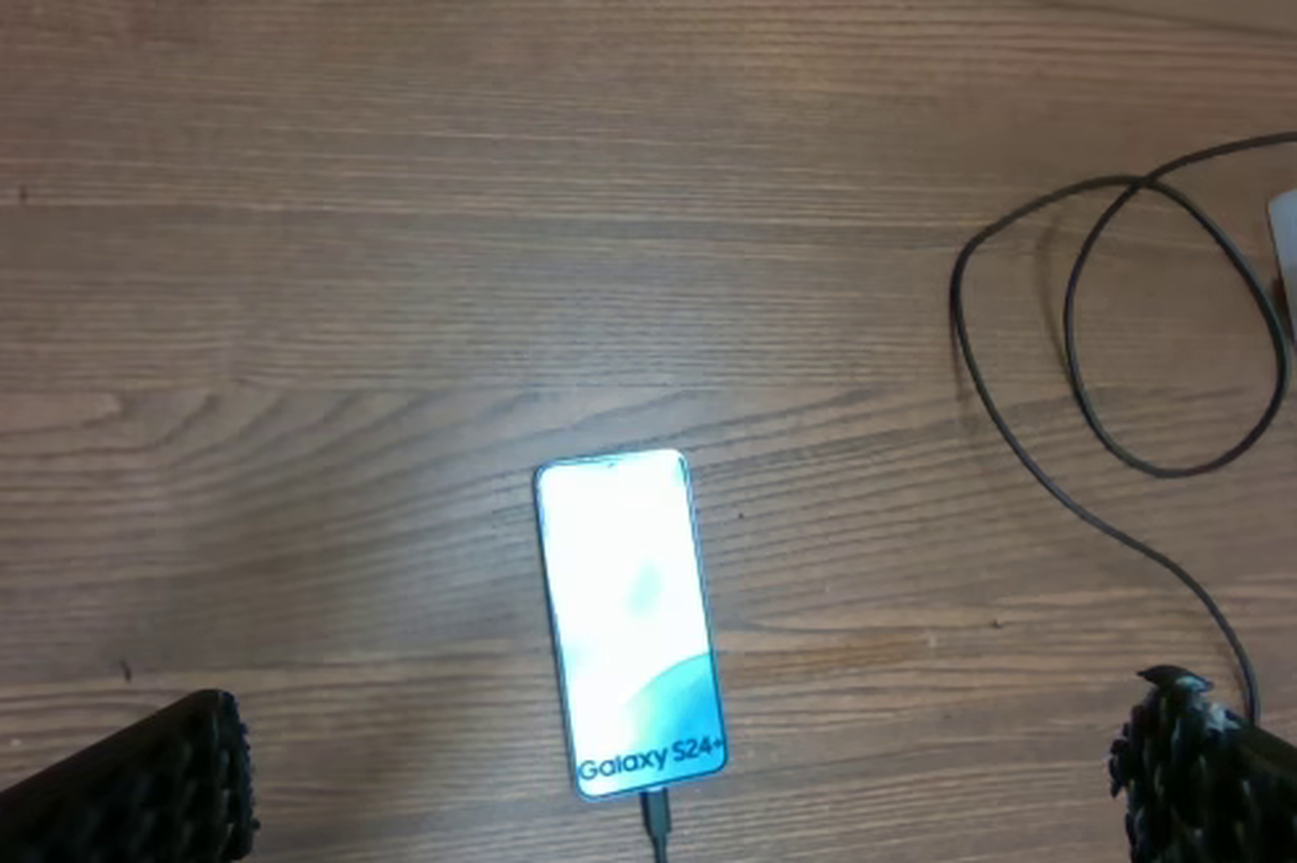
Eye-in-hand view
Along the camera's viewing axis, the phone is 41.7 centimeters out.
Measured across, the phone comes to 7.5 centimeters.
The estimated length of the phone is 15.6 centimeters.
